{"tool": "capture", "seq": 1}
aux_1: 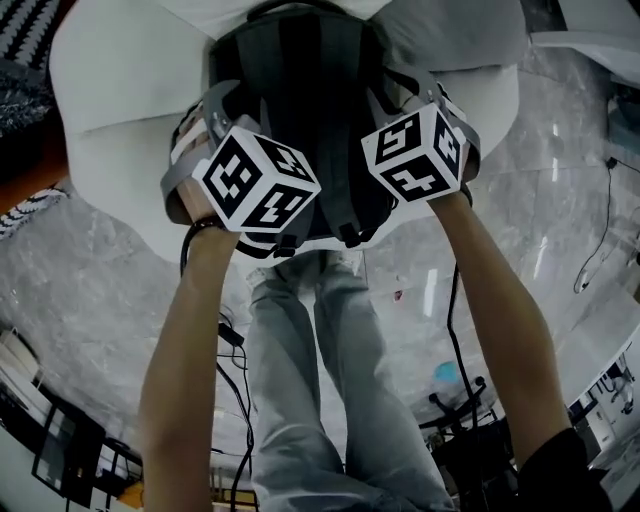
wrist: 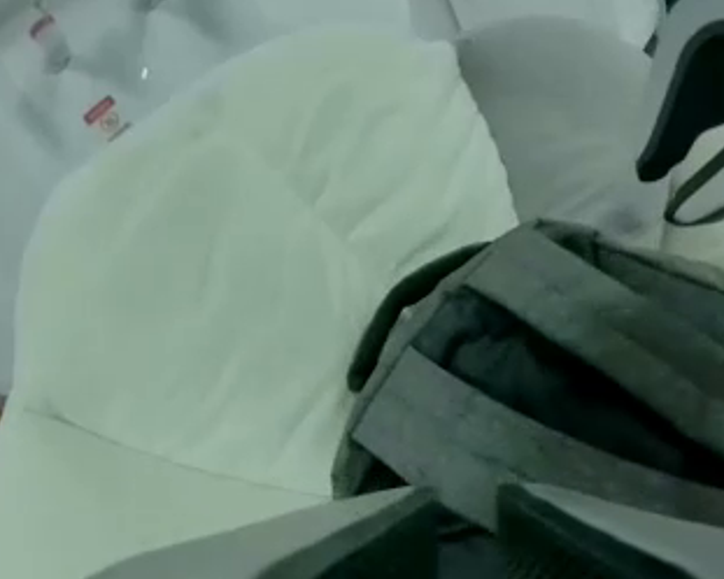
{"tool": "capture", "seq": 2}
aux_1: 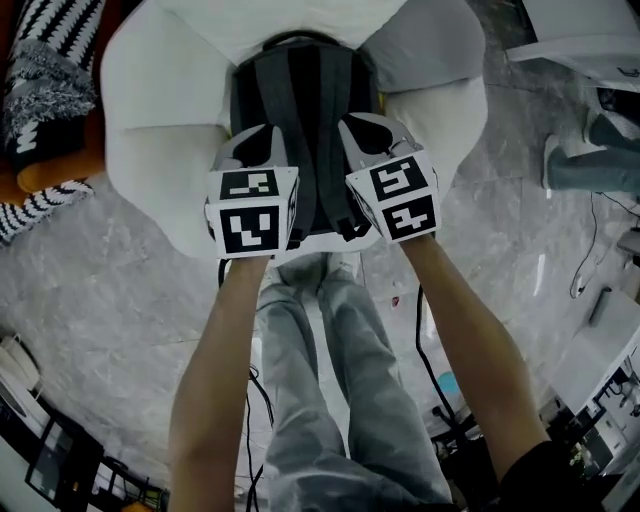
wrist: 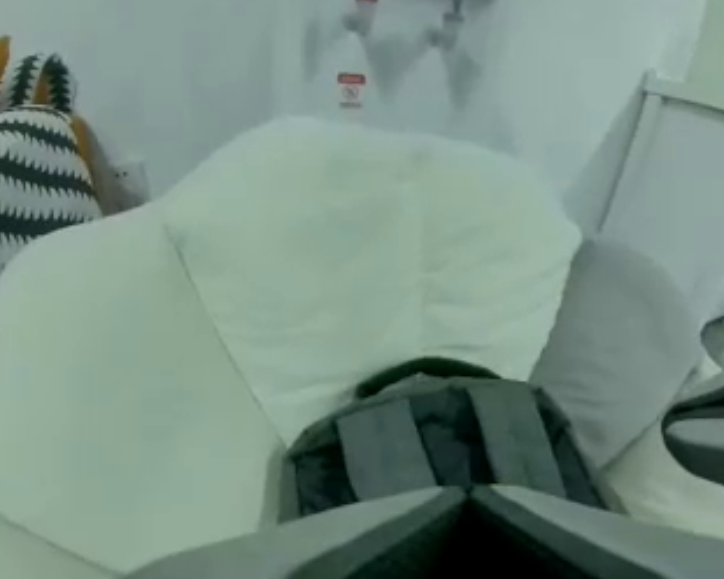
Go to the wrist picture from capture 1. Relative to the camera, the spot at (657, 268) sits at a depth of 0.202 m.
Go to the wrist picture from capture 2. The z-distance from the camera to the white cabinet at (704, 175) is 0.665 m.
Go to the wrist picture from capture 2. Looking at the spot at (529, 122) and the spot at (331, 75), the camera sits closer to the spot at (331, 75).
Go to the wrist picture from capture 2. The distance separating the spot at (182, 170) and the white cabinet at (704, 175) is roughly 1.289 m.
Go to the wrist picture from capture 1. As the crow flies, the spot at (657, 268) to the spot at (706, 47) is 0.165 m.
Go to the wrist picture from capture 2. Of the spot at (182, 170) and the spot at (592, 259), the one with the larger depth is the spot at (182, 170).
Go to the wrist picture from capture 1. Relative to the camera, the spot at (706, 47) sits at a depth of 0.092 m.
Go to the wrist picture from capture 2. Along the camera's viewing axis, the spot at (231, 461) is 0.280 m out.
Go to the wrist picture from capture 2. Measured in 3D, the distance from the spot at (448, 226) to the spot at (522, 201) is 0.105 m.
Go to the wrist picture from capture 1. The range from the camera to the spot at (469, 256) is 0.262 m.
